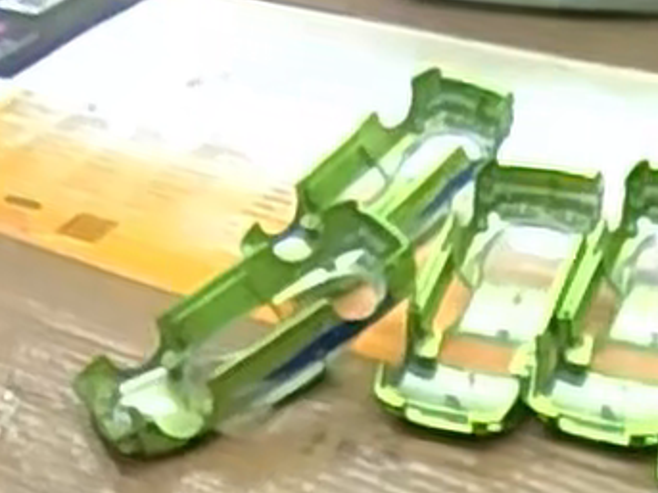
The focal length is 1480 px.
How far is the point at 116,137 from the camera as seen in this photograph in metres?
0.74

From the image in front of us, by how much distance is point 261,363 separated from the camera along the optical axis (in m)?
0.53

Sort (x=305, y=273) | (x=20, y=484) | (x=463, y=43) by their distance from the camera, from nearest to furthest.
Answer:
1. (x=20, y=484)
2. (x=305, y=273)
3. (x=463, y=43)

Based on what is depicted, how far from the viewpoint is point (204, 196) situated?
2.262 ft

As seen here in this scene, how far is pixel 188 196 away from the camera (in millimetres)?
690

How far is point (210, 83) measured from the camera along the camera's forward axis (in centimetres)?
78.5

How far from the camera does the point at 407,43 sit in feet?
2.68

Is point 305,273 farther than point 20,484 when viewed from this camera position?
Yes

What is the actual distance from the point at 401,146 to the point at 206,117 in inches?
5.14

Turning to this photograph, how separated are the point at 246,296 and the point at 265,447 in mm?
71

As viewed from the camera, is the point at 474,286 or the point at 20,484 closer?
the point at 20,484

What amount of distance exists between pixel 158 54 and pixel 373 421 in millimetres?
351

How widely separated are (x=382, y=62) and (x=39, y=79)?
188mm

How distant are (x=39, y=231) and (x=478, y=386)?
23.5 cm

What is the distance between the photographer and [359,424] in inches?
20.88

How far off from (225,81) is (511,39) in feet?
0.53

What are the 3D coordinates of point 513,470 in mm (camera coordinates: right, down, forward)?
(63, 77, 505)

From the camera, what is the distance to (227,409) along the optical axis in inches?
20.65

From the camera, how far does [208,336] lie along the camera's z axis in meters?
0.57

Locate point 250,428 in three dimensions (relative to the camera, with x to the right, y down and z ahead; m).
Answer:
(-0.029, 0.067, 0.537)

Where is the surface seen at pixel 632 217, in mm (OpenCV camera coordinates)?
(118, -11, 586)

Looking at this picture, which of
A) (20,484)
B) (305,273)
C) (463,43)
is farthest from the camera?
(463,43)
